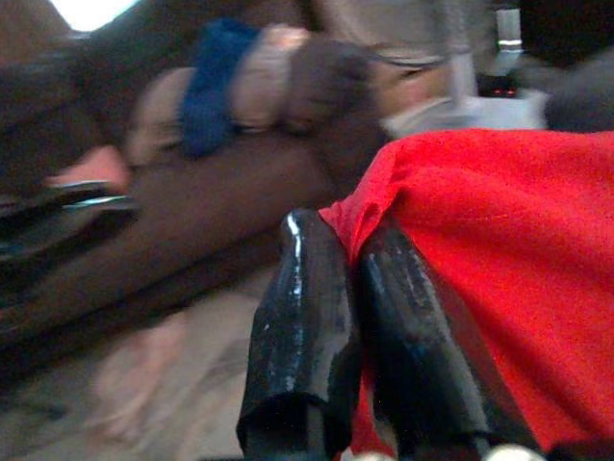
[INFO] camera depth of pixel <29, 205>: 23.9 centimeters
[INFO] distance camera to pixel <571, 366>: 8.5 centimeters
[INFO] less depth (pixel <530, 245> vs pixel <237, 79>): Pixel <530, 245>
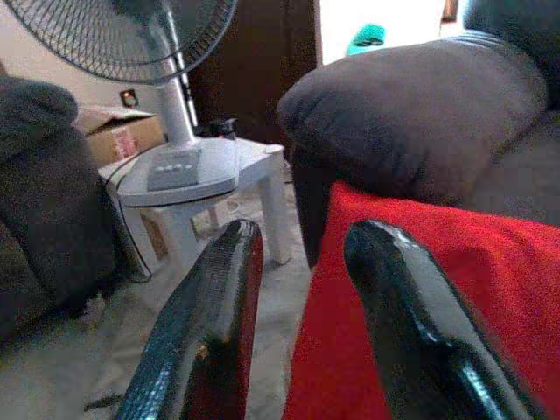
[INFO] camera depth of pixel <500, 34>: 71.7 centimeters
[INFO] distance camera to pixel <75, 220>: 81.9 centimeters
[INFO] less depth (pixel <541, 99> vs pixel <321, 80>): Pixel <321, 80>
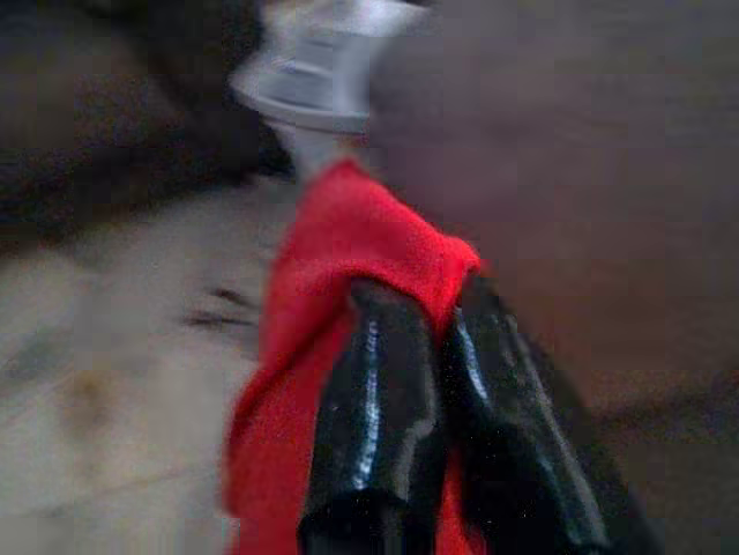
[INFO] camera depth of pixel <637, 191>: 22.4 centimeters
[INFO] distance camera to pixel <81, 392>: 86.8 centimeters
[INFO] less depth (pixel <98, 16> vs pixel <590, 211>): Pixel <590, 211>
